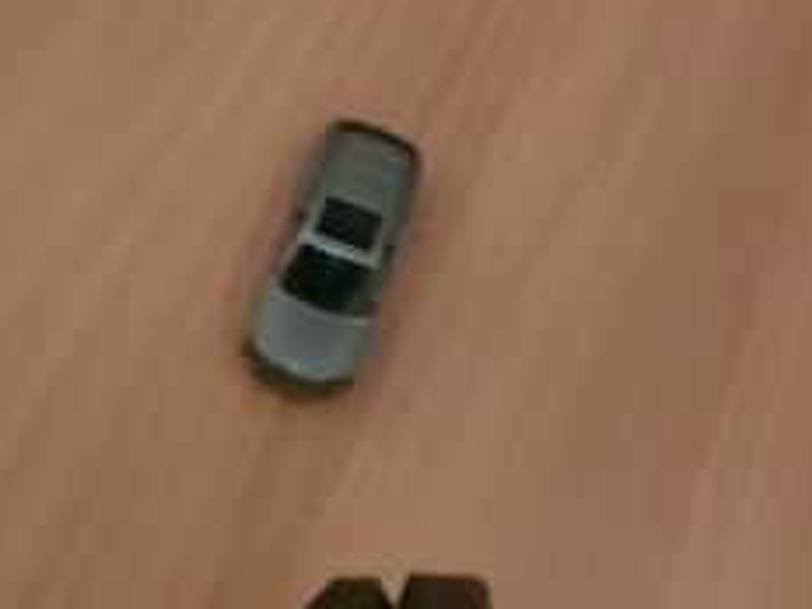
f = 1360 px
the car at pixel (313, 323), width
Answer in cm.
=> around 2.5 centimeters
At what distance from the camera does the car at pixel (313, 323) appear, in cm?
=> around 30.1 centimeters
